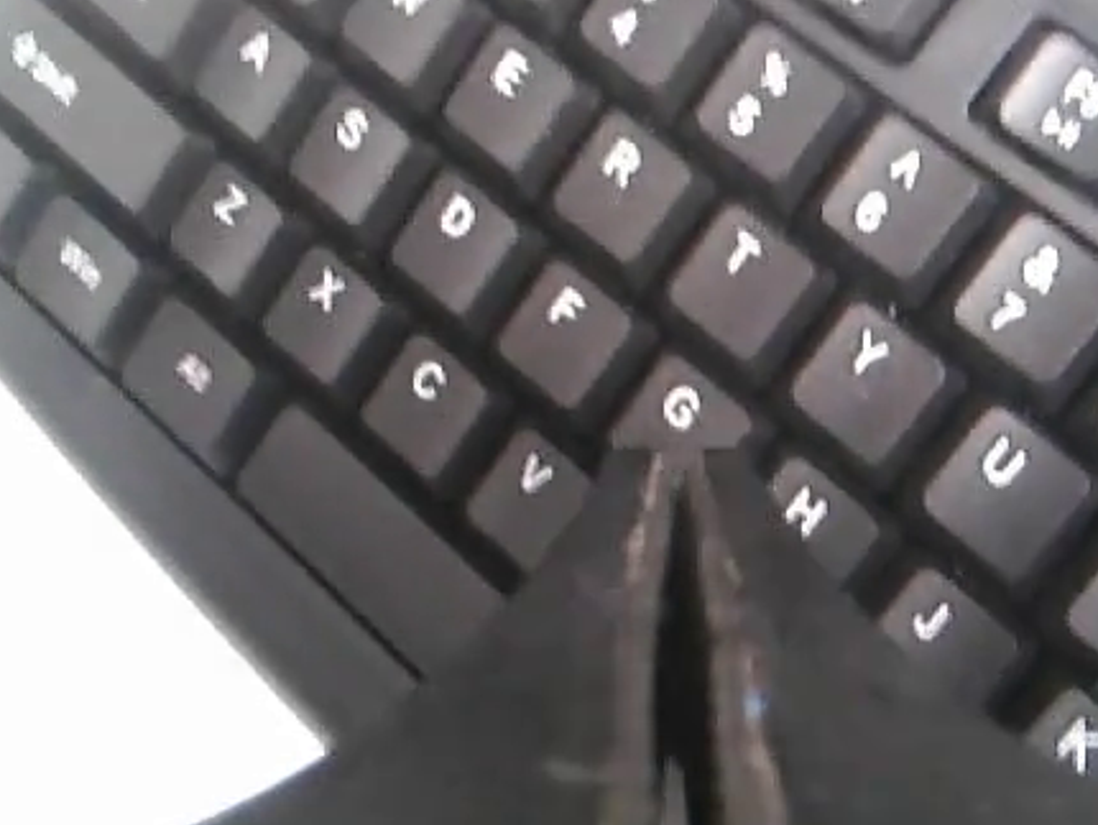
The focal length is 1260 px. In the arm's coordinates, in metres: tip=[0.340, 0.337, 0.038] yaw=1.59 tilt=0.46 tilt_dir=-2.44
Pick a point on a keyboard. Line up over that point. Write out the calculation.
Keyboard: at (473, 90)
Going straight down, the gripper lands at: (750, 536)
Error right in the image ≈ -0.038 m
Error up in the image ≈ 0.055 m
Image right, in the arm's axes = (cos(yaw), sin(yaw)) = (cos(1.59), sin(1.59)) = (-0.019, 1.000)
Image up, in the arm's axes = (-sin(yaw), cos(yaw)) = (-1.000, -0.019)
Move = error right * image right + error up * image up = -0.038 * (-0.019, 1.000) + 0.055 * (-1.000, -0.019) = (-0.054, -0.039) m
New position = tip + move = (0.340, 0.337) + (-0.054, -0.039) = (0.286, 0.298) m
Length of the move = sqrt((-0.054)^2 + (-0.039)^2) = 0.067 m
Lined up before moving (within 0.02 m)? 0.067 >= 0.02, so no
